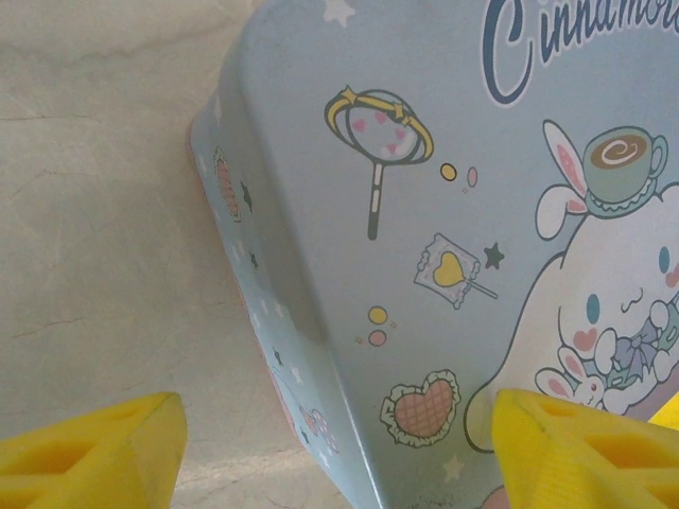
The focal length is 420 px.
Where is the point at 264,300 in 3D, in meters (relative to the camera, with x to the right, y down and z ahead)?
(-0.018, 0.012, 0.108)

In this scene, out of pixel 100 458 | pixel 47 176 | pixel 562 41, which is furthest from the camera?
pixel 47 176

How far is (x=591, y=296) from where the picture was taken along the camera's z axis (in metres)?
0.104

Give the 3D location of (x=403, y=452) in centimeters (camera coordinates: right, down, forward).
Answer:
(1.4, 4.0, 8.3)

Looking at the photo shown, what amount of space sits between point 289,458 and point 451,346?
0.096 metres

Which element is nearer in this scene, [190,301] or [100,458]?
[100,458]

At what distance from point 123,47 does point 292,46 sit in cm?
8.1

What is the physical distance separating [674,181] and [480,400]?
0.280 feet

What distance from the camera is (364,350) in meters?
0.077

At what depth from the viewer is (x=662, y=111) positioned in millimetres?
109

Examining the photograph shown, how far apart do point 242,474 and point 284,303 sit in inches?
3.49

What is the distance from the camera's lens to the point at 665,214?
0.377ft

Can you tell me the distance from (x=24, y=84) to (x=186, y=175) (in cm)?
4.6

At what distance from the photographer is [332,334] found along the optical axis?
74 millimetres

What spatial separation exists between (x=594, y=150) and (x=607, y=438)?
0.066m

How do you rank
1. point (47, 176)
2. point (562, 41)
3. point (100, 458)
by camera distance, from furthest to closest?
point (47, 176) > point (562, 41) > point (100, 458)

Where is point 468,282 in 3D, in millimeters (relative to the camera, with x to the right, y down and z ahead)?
(28, 6, 86)

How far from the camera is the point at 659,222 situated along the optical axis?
0.373 feet

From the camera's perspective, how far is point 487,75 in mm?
82

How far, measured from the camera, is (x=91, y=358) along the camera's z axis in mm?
121

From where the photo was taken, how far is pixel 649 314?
11.6 cm

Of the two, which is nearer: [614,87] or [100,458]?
[100,458]
